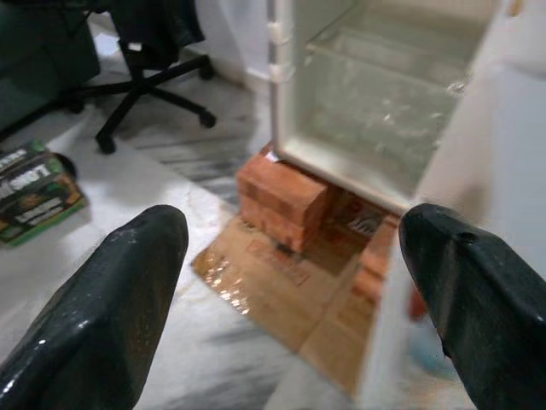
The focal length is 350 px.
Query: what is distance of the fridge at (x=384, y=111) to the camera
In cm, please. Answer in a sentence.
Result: In this image, the depth of the fridge at (x=384, y=111) is roughly 70.2 centimeters.
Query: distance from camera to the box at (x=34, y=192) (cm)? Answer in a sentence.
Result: From where the picture was taken, the box at (x=34, y=192) is about 94.2 centimeters away.
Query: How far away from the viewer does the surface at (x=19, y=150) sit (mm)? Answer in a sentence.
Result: Measured from the camera, the surface at (x=19, y=150) is 973 millimeters away.
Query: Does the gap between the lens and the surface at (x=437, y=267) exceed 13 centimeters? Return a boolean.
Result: False
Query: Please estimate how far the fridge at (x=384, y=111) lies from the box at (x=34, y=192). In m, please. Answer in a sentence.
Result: The Euclidean distance from the fridge at (x=384, y=111) to the box at (x=34, y=192) measures 0.923 meters.
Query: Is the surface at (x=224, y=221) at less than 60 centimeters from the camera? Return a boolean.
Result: False
